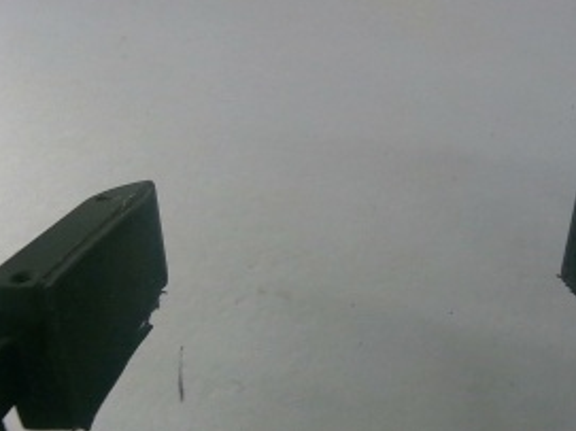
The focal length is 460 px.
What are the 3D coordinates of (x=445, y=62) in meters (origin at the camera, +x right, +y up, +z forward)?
(0.066, 0.064, 0.187)

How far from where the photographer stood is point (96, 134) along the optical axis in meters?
0.187

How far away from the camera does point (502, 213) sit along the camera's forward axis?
0.486 feet

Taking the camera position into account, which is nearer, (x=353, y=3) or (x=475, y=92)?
(x=475, y=92)

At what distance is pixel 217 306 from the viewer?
0.144 m

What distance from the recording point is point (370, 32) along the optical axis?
20.1 centimetres

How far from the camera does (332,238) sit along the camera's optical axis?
151mm

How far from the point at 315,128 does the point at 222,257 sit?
0.062m

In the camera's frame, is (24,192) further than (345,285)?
Yes

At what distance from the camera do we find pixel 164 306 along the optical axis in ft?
0.479

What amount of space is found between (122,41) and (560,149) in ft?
0.630

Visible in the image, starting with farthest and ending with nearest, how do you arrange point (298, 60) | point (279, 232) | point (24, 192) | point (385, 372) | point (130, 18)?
point (130, 18)
point (298, 60)
point (24, 192)
point (279, 232)
point (385, 372)

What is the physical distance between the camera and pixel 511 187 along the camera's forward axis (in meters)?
0.153

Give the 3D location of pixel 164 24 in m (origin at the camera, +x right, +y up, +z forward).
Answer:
(-0.057, 0.090, 0.220)

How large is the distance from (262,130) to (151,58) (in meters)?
0.069

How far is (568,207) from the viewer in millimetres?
147

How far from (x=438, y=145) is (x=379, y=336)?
0.247ft

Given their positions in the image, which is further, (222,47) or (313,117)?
(222,47)

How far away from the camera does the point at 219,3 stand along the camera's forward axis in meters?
0.225

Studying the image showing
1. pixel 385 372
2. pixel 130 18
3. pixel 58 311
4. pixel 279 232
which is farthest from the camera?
pixel 130 18

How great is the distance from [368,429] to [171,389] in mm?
55

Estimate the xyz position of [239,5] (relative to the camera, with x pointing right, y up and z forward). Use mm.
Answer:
(-23, 101, 223)

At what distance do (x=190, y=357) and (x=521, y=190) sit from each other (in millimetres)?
120
